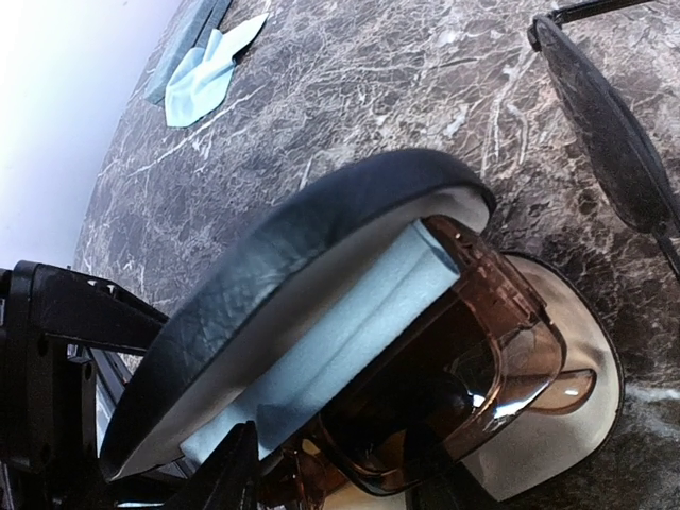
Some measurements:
Please estimate how far point 481,330 lies from point 73,312.
A. 21.1cm B. 11.4cm
B
Checking: how far is point 499,125 from my camera right now?
A. 5.6cm B. 3.8cm C. 11.6cm D. 8.0cm
C
Distance from camera: which is greater, point 481,330 or point 504,238?
A. point 481,330 B. point 504,238
B
